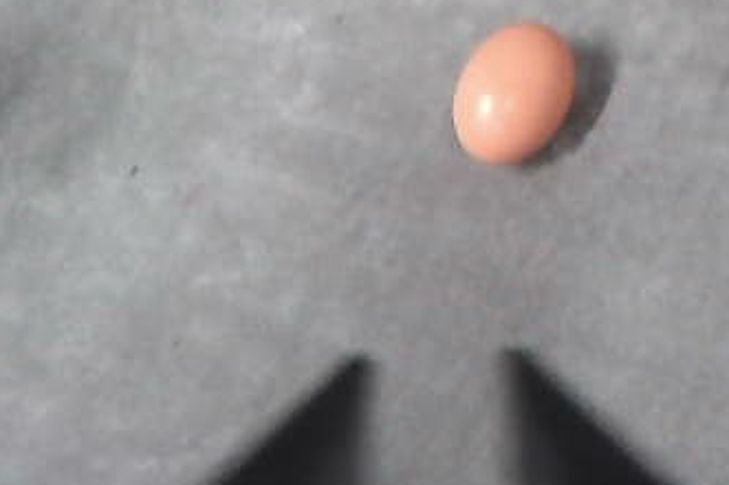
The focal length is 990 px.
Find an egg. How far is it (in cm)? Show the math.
Position in the image: (512, 91)
Opposite edges: (515, 25), (515, 164)
Size in pixels = 164 - 25 = 139 px
True size ≈ 5.4 cm
Depth = focal length * true size / size in pixels = 990 * 5.4 / 139 = 38.5 cm
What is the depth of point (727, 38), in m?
0.38
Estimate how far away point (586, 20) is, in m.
0.41
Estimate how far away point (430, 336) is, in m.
0.36
